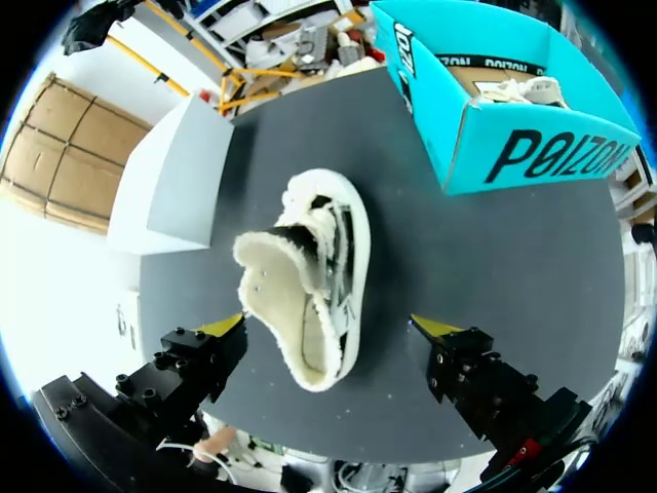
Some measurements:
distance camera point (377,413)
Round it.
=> 0.21 m.
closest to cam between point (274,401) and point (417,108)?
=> Point (417,108).
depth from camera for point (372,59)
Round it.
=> 0.98 m.
